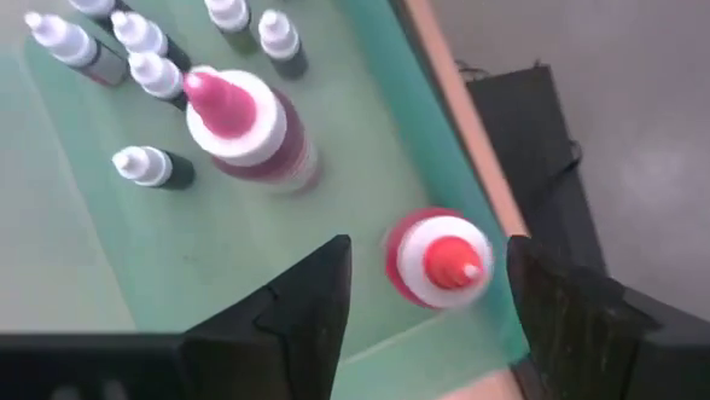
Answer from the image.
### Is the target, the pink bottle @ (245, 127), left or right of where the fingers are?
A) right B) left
B) left

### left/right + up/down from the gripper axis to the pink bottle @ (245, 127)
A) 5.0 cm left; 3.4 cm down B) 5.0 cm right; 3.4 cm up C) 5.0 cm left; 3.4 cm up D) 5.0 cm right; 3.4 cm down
C) 5.0 cm left; 3.4 cm up

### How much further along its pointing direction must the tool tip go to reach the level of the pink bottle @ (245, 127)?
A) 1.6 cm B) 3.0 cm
A) 1.6 cm

